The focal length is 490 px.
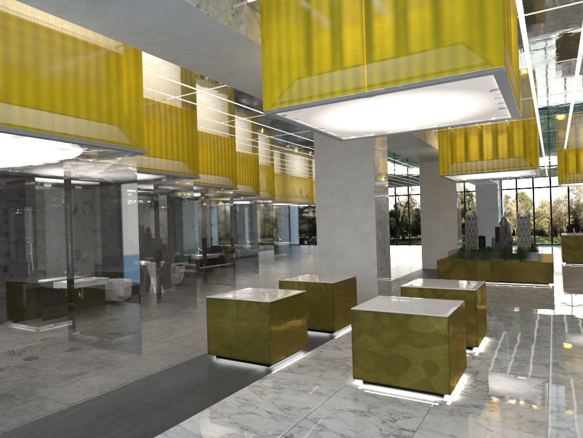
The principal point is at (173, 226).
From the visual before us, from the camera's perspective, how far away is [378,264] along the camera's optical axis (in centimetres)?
1294

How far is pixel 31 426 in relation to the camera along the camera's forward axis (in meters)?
6.07

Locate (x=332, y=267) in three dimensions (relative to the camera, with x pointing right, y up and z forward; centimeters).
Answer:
(443, -115, 1358)

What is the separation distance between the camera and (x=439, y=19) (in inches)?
234

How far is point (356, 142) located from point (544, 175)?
3811 cm

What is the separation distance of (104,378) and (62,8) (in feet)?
18.2

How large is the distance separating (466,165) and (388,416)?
15.6 metres

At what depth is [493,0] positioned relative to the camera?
561 cm

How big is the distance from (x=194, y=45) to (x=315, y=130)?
8.84 feet

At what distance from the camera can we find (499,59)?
559 cm

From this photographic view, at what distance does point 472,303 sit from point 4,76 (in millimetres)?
8843

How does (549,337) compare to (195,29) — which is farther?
(549,337)

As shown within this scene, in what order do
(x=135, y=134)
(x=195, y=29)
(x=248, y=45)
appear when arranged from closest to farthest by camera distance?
(x=195, y=29) → (x=248, y=45) → (x=135, y=134)

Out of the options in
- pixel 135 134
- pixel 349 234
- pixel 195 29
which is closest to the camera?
pixel 195 29

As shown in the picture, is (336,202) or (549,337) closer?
(549,337)

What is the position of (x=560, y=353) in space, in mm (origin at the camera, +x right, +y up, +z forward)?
(6916, -2266, 8692)

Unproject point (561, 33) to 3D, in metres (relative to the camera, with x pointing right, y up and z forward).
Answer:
(7.35, 3.64, 9.19)

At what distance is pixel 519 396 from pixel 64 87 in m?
8.01

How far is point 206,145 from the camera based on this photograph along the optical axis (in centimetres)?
1768

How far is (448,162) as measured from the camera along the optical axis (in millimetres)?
18688

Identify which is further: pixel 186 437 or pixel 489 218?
pixel 489 218

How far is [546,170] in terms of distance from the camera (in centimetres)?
3641

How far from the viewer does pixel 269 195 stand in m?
28.3
